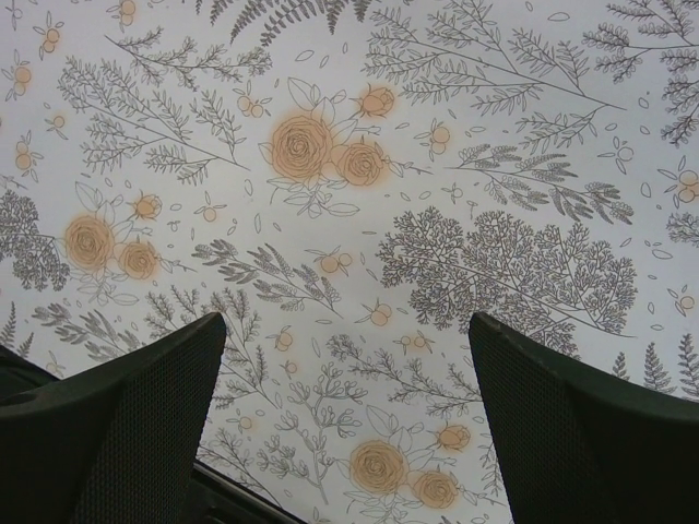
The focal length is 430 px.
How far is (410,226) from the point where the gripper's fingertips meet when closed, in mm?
136

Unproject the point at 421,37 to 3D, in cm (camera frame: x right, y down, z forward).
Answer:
(4.3, -13.9, 25.8)

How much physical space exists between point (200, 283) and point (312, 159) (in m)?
0.12

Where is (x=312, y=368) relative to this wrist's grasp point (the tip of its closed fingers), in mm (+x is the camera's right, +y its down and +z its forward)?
(-24, 50, 142)

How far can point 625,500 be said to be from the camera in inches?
2.60

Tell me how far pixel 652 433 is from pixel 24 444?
8.7cm

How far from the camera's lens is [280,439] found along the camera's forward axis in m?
0.30

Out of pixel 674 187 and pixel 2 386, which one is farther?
pixel 2 386

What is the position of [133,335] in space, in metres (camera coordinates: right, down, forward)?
(-0.158, 0.050, 0.311)

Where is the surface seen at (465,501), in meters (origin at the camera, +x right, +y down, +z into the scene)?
(0.077, 0.156, 0.283)

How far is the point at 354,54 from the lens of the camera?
0.27 meters

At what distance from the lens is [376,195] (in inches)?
10.73

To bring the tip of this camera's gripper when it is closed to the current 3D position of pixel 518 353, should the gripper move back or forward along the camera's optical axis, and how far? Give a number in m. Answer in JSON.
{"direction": "back", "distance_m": 0.043}

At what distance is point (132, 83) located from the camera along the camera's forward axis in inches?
11.47

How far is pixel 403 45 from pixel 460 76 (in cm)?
4.0

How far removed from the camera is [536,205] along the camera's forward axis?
0.845 ft

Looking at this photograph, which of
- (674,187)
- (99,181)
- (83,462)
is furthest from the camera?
(99,181)

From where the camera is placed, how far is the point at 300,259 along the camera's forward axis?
0.28m

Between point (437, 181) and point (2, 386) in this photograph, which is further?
point (2, 386)

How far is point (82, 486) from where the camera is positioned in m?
0.07

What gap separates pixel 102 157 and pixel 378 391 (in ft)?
0.83

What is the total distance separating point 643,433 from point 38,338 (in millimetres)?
386

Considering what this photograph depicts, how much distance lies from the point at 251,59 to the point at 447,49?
124mm

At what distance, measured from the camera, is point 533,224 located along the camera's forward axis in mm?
259

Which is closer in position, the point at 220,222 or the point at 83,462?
the point at 83,462

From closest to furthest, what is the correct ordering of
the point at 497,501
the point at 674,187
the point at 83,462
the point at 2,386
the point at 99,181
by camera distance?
the point at 83,462
the point at 674,187
the point at 497,501
the point at 99,181
the point at 2,386

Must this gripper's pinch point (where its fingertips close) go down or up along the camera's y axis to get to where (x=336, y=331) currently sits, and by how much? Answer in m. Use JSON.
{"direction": "down", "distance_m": 0.024}
